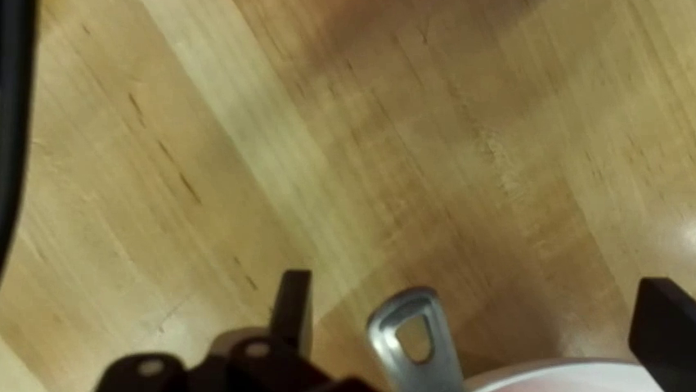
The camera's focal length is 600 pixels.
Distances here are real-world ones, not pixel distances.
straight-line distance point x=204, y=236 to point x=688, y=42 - 20.5 centimetres
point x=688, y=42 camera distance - 24.2 centimetres
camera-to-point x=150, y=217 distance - 21.5 centimetres
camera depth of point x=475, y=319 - 24.2 centimetres
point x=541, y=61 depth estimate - 23.2 centimetres
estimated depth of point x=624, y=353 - 25.6 centimetres
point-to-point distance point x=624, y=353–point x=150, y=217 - 20.5 centimetres
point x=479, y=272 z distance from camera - 23.9 centimetres
